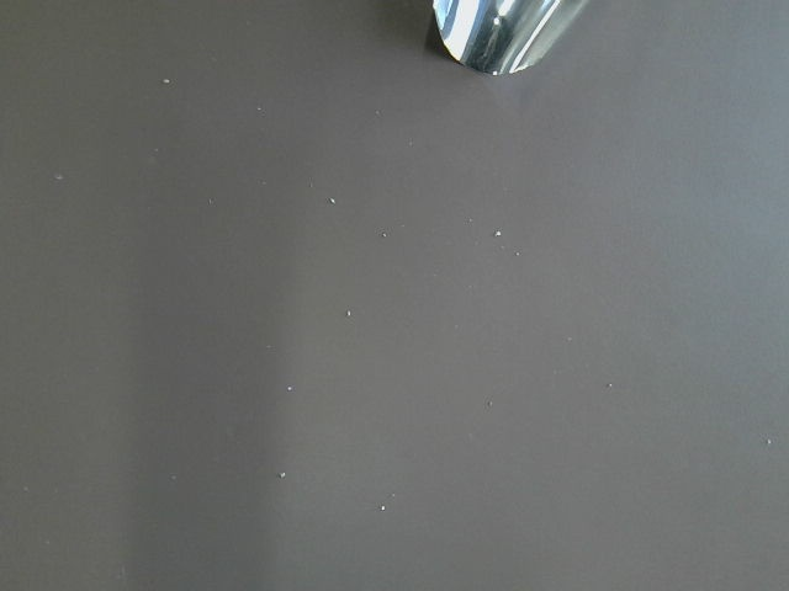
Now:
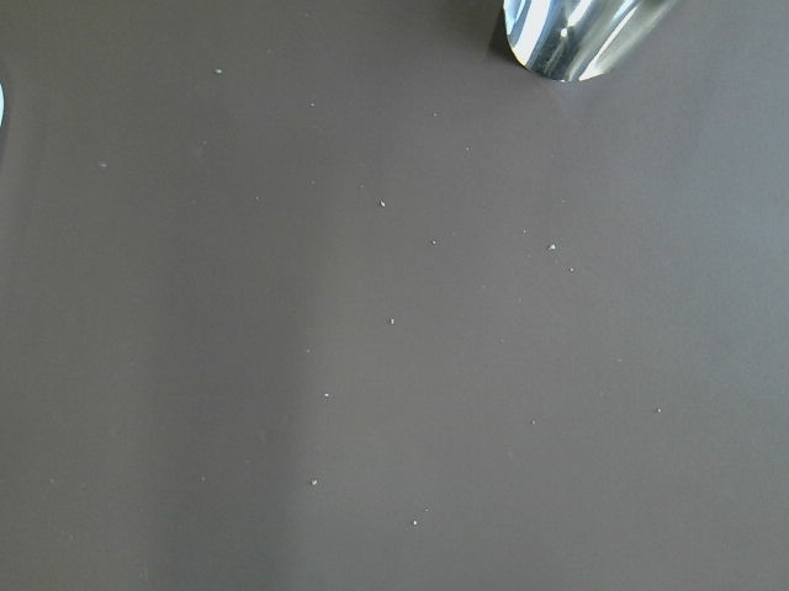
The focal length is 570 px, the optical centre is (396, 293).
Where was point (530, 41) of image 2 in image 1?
[462, 37]
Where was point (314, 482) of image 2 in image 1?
[283, 474]
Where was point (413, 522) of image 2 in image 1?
[381, 508]
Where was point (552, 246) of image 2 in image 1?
[498, 233]
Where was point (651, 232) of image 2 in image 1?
[591, 213]
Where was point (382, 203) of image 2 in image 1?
[332, 200]
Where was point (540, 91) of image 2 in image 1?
[476, 85]
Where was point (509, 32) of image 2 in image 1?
[442, 26]
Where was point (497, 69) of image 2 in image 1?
[434, 66]
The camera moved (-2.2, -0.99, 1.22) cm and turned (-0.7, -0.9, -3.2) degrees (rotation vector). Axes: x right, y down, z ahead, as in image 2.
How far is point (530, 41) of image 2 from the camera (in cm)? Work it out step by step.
Match in image 1: (462, 37)
Lens distortion: small
With the camera's turn undone = (462, 37) rotated by (0.7, 0.9, 3.2) degrees = (486, 32)
Disparity in x = 486 - 530 = -44 px
Pixels from centre = 486 - 396 = 90 px
Depth = (focal length * move right - pixels from centre * move ahead) / disparity = (570 * (-2.2) - 90 * 1.22) / (-44) = (-1254 - 109.8) / (-44) = -1363.8 / (-44) = 31.0 cm
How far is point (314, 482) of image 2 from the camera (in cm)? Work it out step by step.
Match in image 1: (283, 474)
Lens distortion: small
With the camera's turn undone = (283, 474) rotated by (0.7, 0.9, 3.2) degrees = (283, 460)
Disparity in x = 283 - 314 = -31 px
Pixels from centre = 283 - 396 = -113 px
Depth = (focal length * move right - pixels from centre * move ahead) / disparity = (570 * (-2.2) - (-113) * 1.22) / (-31) = (-1254 - (-137.86)) / (-31) = -1116.14 / (-31) = 36.0 cm
